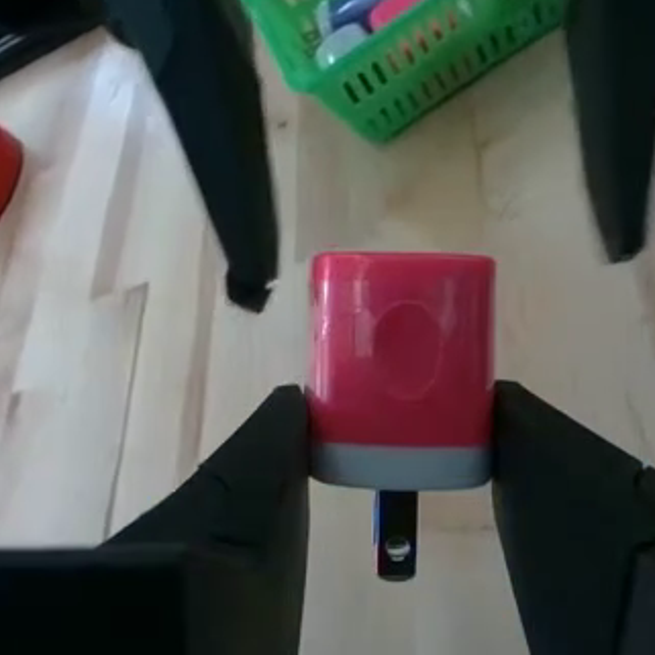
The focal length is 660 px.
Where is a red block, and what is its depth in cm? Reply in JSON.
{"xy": [398, 358], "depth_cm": 9.0}
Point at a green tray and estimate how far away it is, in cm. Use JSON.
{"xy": [431, 23], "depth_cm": 26.2}
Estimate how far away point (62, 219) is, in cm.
41.1
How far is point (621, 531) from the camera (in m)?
0.064
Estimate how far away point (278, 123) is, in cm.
35.2
